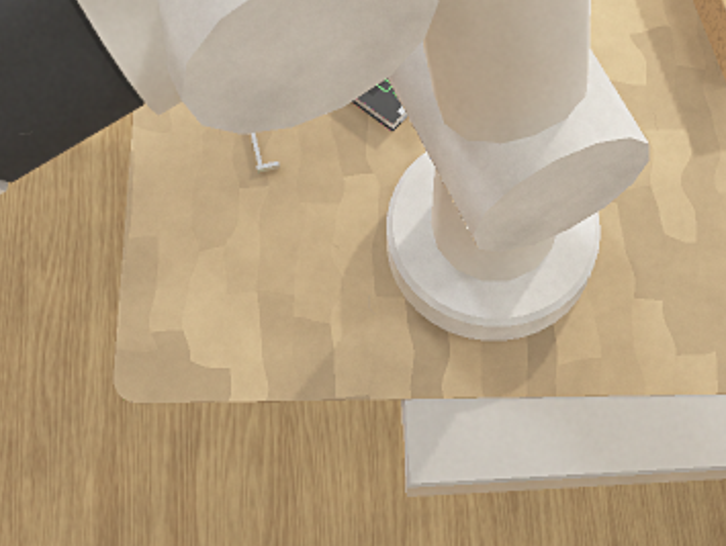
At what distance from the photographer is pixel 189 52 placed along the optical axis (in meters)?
0.481

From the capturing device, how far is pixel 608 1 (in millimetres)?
978

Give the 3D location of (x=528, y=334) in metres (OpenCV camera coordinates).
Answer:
(0.108, 0.040, 0.874)

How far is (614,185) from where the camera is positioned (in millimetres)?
732

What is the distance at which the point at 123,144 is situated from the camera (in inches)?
64.93

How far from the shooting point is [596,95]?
687mm

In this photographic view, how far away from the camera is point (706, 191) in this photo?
3.010ft

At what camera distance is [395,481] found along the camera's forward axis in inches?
58.40

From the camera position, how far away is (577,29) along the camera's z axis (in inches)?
23.72

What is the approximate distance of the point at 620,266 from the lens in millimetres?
897

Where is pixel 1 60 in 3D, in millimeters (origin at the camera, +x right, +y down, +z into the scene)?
(-134, -79, 498)

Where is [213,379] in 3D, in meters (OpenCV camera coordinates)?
(-0.096, 0.069, 0.872)
